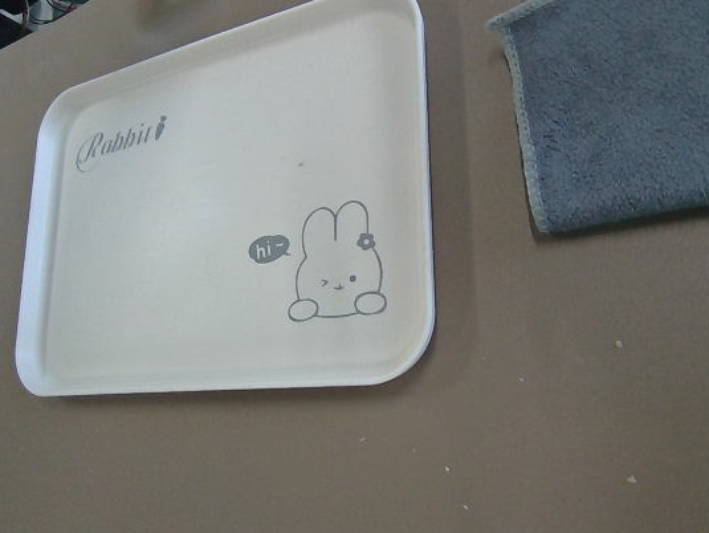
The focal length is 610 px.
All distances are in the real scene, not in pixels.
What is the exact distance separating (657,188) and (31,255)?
412 mm

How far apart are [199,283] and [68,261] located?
12.7 centimetres

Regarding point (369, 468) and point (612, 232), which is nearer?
point (612, 232)

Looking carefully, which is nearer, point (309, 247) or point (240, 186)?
point (309, 247)

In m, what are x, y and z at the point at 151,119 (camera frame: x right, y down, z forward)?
(-0.139, -0.101, 0.429)

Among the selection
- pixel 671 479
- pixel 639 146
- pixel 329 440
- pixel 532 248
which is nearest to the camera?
pixel 671 479

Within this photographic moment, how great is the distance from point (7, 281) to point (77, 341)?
0.324ft

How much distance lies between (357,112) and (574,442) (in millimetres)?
207

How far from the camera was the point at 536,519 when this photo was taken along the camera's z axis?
0.854 feet

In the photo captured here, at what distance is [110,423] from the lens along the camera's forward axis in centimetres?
39.4

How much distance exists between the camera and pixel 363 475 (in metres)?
0.30

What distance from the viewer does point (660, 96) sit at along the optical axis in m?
0.26

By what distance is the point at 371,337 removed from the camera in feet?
1.03

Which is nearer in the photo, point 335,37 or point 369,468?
point 369,468

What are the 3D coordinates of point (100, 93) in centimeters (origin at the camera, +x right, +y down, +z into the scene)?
(-18.6, -12.6, 45.8)

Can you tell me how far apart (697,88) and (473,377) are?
0.521 ft

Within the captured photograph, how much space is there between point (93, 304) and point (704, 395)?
366 millimetres

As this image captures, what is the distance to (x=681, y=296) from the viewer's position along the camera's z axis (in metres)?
0.25

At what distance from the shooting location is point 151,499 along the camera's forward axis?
0.37m

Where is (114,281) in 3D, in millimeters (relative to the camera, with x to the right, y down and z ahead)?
(-160, 10, 416)

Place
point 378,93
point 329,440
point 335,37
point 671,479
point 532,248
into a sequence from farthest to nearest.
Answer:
1. point 335,37
2. point 378,93
3. point 329,440
4. point 532,248
5. point 671,479

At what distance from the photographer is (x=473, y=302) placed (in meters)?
0.29

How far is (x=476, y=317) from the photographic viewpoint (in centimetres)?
29.1
